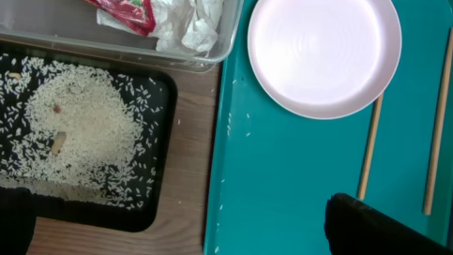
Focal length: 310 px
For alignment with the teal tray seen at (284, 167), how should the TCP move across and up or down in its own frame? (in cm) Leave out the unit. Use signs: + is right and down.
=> (13.0, 17.7)
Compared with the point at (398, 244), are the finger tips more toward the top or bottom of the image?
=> top
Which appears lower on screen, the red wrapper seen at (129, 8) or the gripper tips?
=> the gripper tips
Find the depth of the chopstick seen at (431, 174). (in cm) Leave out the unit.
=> 38.7
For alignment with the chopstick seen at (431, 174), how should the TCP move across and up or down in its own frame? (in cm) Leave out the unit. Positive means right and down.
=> (32.1, 18.7)
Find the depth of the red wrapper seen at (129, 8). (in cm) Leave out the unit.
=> 34.2
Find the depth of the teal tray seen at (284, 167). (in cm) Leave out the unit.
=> 38.5
